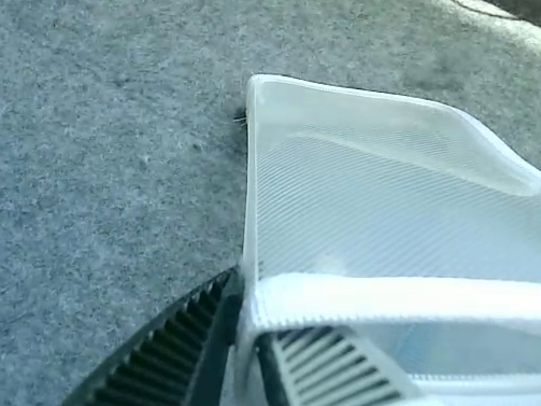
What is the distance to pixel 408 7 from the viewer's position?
0.339 metres

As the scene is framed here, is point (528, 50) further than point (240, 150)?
Yes

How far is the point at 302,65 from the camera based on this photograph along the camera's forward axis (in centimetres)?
30.7

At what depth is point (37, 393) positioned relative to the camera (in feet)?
0.692

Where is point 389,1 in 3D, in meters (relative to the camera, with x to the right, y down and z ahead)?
(0.082, -0.139, 0.340)

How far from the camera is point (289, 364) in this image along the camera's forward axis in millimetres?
89

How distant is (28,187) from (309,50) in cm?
18.6

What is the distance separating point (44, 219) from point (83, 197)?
0.071 ft

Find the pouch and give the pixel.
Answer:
(398,210)

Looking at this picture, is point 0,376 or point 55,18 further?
point 55,18

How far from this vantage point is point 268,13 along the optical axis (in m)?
0.326

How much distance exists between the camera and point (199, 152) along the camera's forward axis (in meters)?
0.272

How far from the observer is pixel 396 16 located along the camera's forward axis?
1.094 ft

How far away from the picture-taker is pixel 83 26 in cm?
30.9

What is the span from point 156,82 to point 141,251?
109mm

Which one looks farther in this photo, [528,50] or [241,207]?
[528,50]

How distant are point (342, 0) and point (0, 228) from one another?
0.842 ft

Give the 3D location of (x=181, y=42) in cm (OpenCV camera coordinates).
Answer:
(-5.6, -10.1, 30.9)
